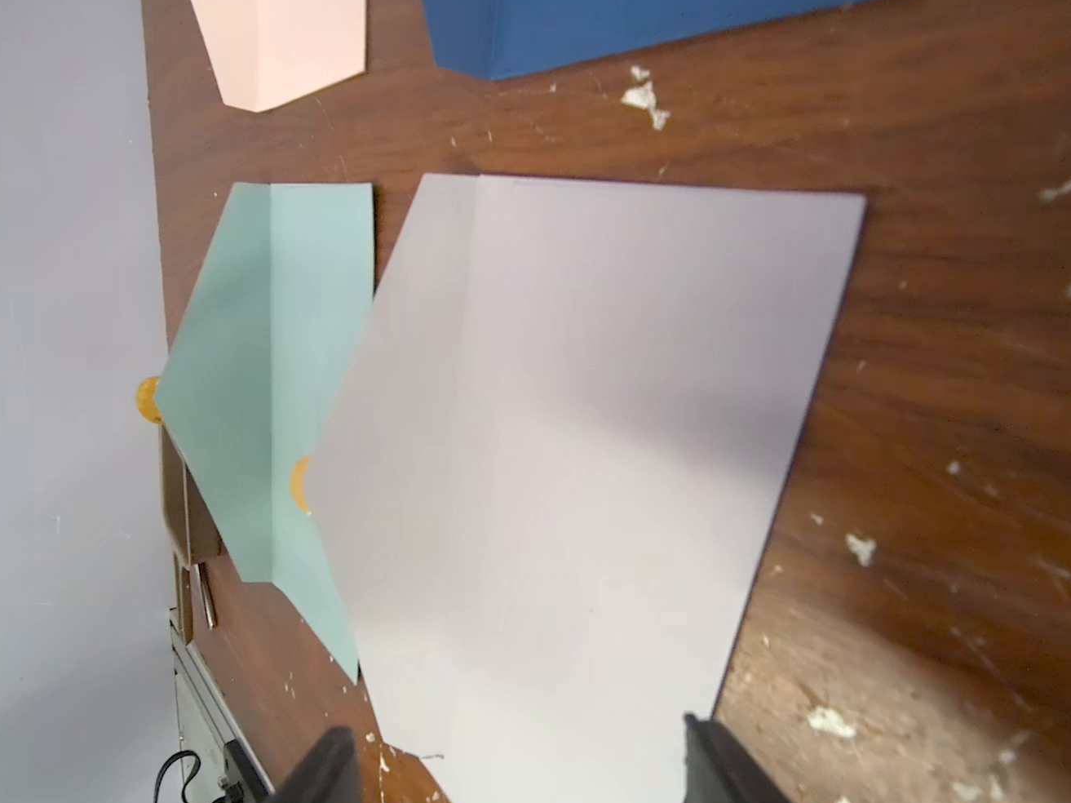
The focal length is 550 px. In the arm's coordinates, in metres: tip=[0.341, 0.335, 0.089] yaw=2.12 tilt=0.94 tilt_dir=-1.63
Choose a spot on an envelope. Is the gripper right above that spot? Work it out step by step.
Envelope: pixel (562, 433)
Going straight down, the gripper lands at: (699, 659)
Error right in the picture ~ -0.042 m
Error up in the picture ~ 0.055 m
Picture right, in the arm's axes = (cos(yaw), sin(yaw)) = (cos(2.12), sin(2.12)) = (-0.522, 0.853)
Picture up, in the arm's axes = (-sin(yaw), cos(yaw)) = (-0.853, -0.522)
Move = error right * picture right + error up * picture up = -0.042 * (-0.522, 0.853) + 0.055 * (-0.853, -0.522) = (-0.025, -0.065) m
New position = tip + move = (0.341, 0.335) + (-0.025, -0.065) = (0.316, 0.270) m
Length of the move = sqrt((-0.025)**2 + (-0.065)**2) = 0.070 m
Lined up (within 0.02 m)? 0.070 >= 0.02, so no
